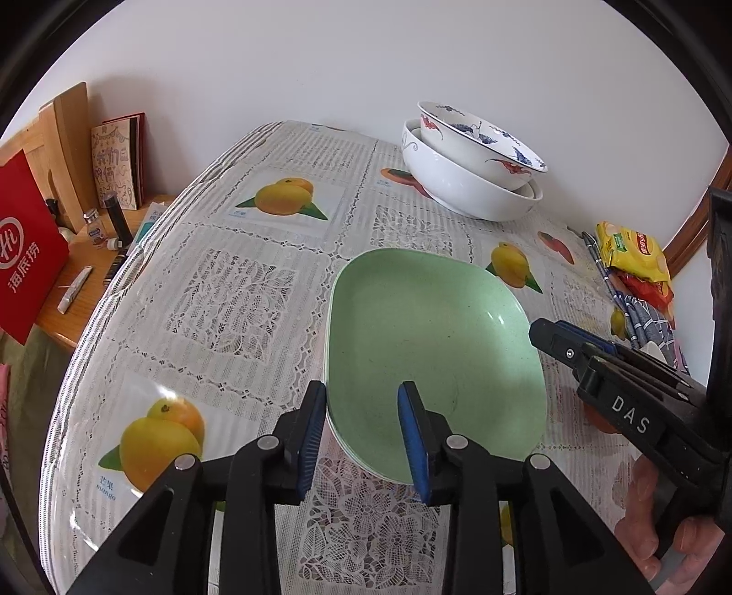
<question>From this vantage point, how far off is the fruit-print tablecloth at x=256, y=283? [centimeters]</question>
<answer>19.2 cm</answer>
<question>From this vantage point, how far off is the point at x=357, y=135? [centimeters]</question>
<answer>37.6 cm</answer>
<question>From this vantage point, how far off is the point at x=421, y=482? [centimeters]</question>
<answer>7.1 cm</answer>
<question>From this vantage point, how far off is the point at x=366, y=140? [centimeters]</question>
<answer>37.1 cm</answer>
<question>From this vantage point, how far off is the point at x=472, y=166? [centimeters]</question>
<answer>24.8 cm</answer>
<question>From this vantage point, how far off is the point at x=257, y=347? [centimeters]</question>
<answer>16.7 cm</answer>
